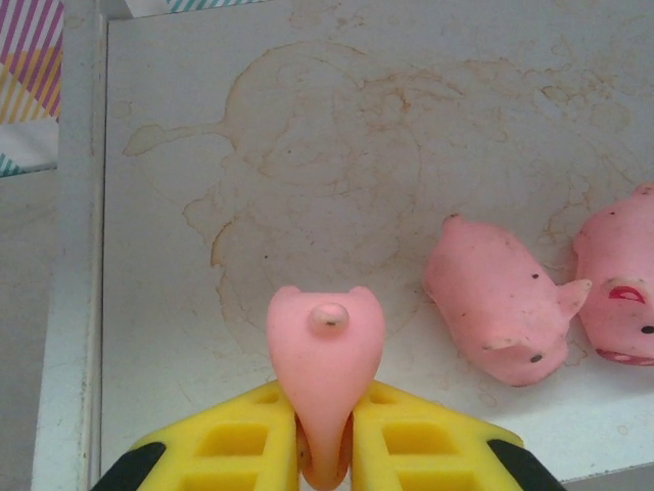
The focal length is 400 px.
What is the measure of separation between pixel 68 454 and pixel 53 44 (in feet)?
1.413

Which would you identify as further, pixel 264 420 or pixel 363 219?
pixel 363 219

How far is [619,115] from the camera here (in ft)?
0.498

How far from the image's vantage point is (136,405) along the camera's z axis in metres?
0.115

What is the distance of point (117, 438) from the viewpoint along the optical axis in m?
0.112

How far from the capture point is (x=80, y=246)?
0.359 feet

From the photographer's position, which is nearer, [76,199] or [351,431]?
[351,431]

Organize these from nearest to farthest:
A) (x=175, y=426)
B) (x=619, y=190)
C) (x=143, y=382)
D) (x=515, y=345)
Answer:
1. (x=175, y=426)
2. (x=515, y=345)
3. (x=143, y=382)
4. (x=619, y=190)

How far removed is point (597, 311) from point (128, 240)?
0.473 ft

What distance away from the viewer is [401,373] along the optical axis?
11.9 centimetres

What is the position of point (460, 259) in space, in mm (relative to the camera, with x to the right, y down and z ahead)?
(37, 3, 106)

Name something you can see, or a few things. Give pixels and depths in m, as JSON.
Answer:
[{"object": "pink pig", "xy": [325, 353], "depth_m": 0.071}]

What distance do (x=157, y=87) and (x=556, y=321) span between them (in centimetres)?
15.8

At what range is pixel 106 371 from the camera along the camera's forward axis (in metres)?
0.118

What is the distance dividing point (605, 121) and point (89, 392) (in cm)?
19.2

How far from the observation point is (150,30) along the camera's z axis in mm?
167

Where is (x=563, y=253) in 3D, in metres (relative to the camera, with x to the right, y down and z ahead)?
(0.080, 0.002, 0.132)

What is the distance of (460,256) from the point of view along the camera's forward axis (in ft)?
0.350
